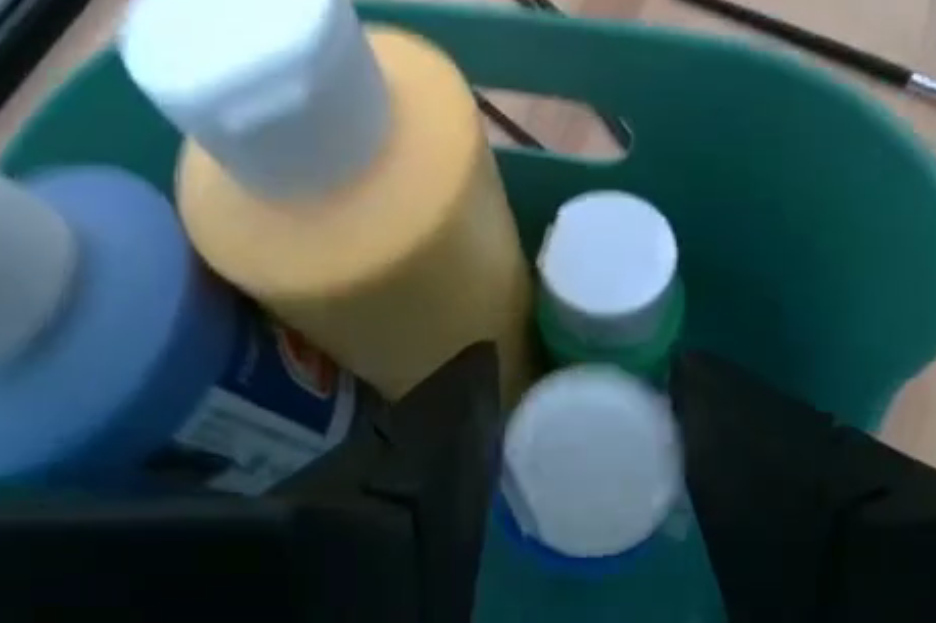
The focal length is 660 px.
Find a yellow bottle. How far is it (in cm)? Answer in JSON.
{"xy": [346, 213], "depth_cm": 9.3}
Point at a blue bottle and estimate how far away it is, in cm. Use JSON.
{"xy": [82, 368], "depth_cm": 8.9}
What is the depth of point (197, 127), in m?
0.08
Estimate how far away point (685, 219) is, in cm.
16.9
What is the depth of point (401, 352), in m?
0.12
